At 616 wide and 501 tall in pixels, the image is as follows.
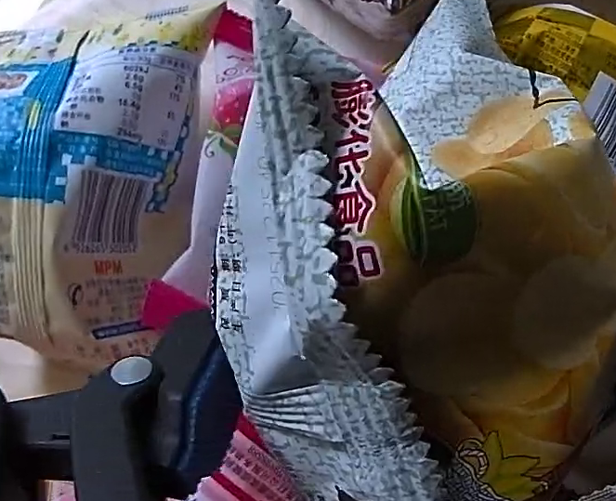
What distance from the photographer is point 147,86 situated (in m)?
0.16

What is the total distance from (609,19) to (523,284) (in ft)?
0.59

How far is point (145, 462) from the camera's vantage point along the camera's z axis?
0.237ft

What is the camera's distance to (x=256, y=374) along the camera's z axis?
8.5cm

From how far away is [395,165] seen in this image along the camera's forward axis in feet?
0.24

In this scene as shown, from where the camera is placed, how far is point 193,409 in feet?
0.28

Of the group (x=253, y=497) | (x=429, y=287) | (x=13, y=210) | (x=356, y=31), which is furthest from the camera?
(x=356, y=31)

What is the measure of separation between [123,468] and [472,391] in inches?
1.98

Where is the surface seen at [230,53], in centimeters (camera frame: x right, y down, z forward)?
(-2.5, -6.0, 17.0)

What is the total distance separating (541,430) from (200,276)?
10.1 cm

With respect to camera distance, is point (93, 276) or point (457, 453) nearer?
point (457, 453)

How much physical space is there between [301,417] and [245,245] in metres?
0.03

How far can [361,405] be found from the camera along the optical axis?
0.256ft

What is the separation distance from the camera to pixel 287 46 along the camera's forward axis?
0.08 metres

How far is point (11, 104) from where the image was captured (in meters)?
0.15

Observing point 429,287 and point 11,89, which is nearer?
point 429,287

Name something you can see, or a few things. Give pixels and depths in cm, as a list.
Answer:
- grey-and-yellow chip bag [435,281]: 7.6 cm

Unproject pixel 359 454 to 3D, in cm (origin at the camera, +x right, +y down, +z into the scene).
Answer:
(0.6, 3.0, 8.1)
